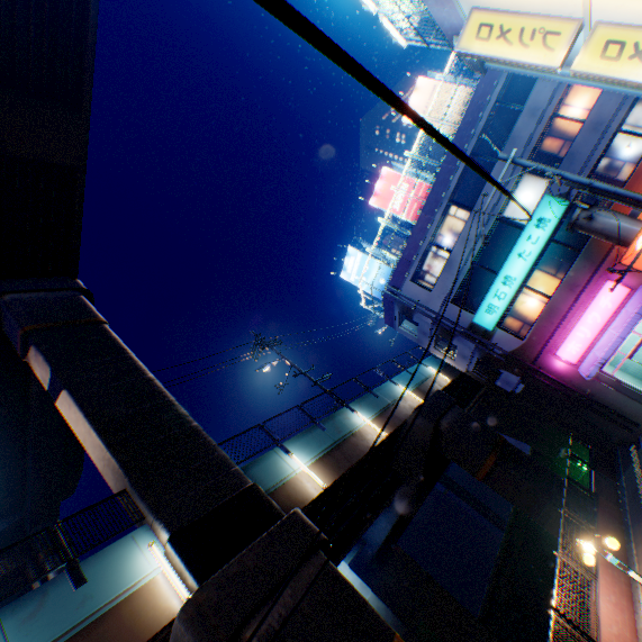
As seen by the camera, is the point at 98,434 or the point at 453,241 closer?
the point at 98,434

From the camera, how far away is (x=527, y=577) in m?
26.5

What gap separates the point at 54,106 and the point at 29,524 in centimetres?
2310

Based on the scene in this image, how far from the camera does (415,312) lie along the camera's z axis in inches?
938

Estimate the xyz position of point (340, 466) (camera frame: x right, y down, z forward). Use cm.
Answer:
(83, 603, 1495)

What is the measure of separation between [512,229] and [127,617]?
2299cm

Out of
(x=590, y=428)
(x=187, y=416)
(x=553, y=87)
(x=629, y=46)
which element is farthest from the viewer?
(x=590, y=428)

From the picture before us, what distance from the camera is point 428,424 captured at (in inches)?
743

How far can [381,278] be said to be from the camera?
26.6 m

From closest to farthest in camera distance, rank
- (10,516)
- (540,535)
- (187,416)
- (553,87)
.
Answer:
(187,416) < (553,87) < (10,516) < (540,535)

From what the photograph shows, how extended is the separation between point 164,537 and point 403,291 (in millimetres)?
19025

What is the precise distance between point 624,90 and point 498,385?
695 inches

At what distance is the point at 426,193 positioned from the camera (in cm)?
2414

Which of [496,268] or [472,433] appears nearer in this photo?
[472,433]

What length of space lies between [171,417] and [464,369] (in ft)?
62.7

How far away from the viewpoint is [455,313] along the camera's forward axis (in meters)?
22.2

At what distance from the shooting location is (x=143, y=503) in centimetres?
1047

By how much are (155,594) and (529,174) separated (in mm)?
23910

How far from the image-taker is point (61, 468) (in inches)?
851

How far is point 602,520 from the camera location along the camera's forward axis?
13.7 metres

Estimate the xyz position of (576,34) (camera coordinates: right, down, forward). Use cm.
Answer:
(547, -612, 757)

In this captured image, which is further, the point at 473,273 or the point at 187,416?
the point at 473,273

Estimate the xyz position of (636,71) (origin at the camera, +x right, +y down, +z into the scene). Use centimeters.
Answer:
(632, -498, 705)
